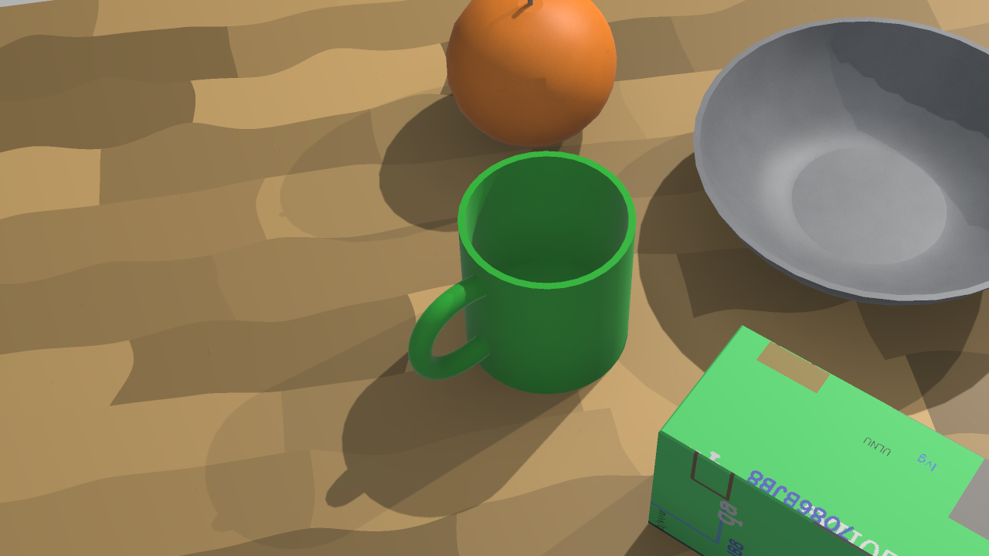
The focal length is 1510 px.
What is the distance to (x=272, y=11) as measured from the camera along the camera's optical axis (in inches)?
31.61

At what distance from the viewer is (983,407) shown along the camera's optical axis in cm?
64.2

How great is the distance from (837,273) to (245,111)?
0.992ft

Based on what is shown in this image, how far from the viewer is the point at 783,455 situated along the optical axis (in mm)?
548

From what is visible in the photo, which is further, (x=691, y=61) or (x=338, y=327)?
(x=691, y=61)

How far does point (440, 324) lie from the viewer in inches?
23.67

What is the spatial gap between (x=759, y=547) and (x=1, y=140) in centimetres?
42.7

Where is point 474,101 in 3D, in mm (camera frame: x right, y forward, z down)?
(-9, 699, -82)

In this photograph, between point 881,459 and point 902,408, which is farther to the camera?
point 902,408

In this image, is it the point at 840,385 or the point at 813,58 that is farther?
the point at 813,58

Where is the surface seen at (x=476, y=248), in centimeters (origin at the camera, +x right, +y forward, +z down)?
(-0.8, 65.2, -1.3)

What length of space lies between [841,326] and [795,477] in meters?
0.145

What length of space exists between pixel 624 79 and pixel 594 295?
196mm

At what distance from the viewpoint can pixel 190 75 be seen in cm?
77.5

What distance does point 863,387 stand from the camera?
0.650 metres

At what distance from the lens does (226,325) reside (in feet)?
2.228

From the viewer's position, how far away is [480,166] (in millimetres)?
732
